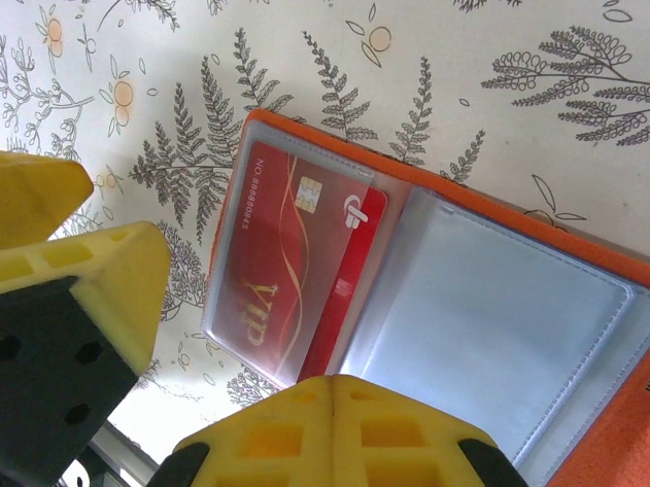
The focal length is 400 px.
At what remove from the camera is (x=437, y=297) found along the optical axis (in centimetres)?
11.9

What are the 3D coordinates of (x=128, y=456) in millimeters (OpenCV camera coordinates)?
(-122, 132, 247)

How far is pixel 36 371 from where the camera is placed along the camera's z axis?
0.282ft

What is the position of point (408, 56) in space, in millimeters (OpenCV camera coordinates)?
(26, -57, 122)

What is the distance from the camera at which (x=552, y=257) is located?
103 mm

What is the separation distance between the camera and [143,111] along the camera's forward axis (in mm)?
182

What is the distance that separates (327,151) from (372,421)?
0.286 ft

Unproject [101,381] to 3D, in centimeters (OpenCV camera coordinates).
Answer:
(-5.5, 3.4, 9.9)

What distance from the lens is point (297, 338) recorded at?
14.9cm

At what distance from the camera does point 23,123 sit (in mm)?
230

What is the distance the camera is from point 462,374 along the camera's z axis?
0.393ft

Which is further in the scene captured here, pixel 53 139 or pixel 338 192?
pixel 53 139

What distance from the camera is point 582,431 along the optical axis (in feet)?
0.35

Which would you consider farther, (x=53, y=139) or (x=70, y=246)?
(x=53, y=139)

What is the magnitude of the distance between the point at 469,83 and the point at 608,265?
0.204 feet

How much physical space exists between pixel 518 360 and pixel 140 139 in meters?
0.18

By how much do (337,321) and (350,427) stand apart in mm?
71

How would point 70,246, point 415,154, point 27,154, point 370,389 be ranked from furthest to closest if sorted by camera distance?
point 27,154 → point 415,154 → point 70,246 → point 370,389

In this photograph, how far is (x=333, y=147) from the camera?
5.29 inches

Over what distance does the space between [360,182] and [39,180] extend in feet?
0.40

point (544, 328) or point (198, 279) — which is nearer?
point (544, 328)

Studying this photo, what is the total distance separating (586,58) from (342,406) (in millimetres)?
104

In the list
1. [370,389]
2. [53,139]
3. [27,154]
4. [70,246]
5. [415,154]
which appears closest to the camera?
[370,389]
